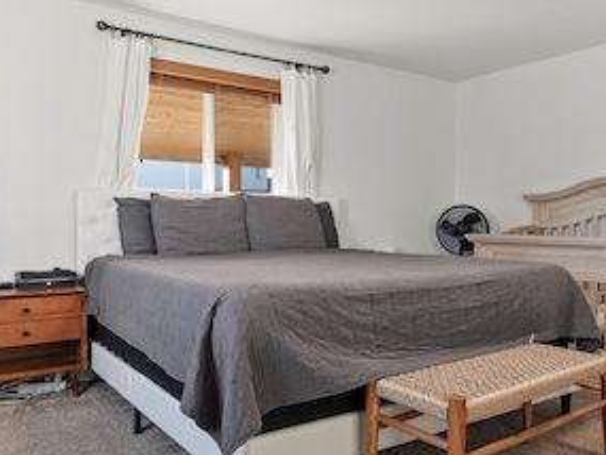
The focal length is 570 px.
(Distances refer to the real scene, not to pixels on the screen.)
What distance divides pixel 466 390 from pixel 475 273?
0.78 m

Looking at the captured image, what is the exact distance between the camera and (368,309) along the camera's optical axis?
197cm

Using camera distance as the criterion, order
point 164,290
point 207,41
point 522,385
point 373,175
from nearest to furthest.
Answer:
point 522,385
point 164,290
point 207,41
point 373,175

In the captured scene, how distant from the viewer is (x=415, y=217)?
5020mm

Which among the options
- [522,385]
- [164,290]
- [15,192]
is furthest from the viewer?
[15,192]

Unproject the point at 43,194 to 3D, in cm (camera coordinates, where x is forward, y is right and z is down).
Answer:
(334, -148, -18)

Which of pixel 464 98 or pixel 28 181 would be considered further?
pixel 464 98

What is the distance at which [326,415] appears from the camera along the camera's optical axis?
187 cm

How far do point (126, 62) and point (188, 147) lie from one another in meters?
0.67

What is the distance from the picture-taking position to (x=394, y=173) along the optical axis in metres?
4.91

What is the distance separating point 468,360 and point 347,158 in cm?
274

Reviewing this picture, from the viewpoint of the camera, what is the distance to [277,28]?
153 inches

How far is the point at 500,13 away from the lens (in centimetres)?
357

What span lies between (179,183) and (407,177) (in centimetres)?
207

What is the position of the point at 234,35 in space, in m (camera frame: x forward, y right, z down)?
(4.04, -0.46, -1.33)

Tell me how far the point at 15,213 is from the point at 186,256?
0.98 metres

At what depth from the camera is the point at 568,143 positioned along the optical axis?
4.36 meters

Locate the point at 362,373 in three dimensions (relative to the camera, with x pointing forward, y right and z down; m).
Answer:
(1.87, 0.20, 0.49)

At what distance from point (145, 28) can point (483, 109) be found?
293cm

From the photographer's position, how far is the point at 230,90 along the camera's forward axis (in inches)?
162

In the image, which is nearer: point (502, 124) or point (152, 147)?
point (152, 147)

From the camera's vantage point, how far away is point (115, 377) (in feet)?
8.95
